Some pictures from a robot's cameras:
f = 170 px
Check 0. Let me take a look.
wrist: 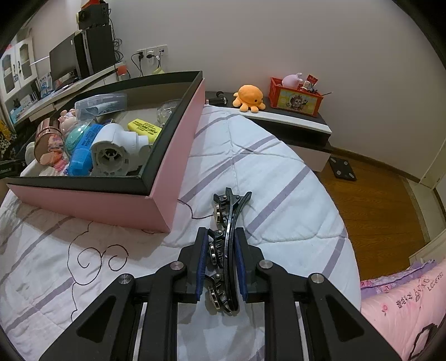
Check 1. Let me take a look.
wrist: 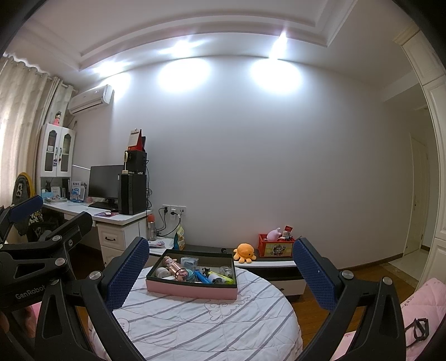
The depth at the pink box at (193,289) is 44.1cm.
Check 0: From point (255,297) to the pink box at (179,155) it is 11.7cm.
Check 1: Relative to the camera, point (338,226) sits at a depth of 157.2cm.
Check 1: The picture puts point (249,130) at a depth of 161.1cm.
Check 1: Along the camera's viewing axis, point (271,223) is 162.6cm out.
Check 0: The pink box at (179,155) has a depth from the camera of 13.8cm.
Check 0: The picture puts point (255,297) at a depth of 6.2cm.
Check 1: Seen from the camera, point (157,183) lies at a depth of 168.9cm.
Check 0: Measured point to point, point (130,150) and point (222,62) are 116.0cm apart.
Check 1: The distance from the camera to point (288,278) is 122.8cm.
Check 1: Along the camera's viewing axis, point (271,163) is 160.8cm out.
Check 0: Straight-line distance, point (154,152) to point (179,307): 9.7cm.
